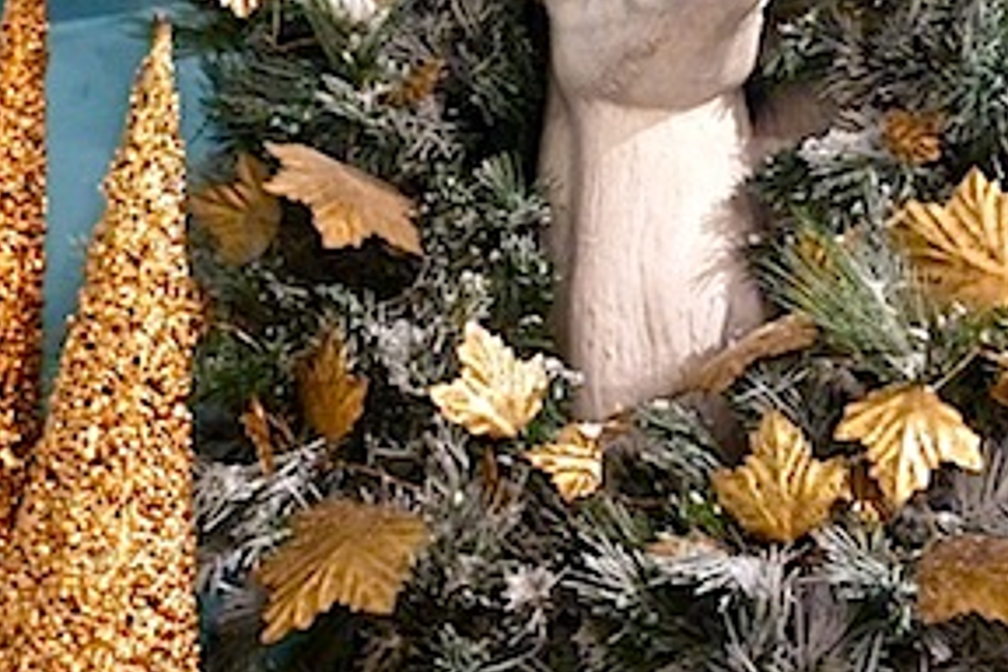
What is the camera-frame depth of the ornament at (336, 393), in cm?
118.7
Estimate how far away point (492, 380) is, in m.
1.139
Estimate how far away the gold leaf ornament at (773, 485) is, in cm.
102.7
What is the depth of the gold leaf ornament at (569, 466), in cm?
110.3
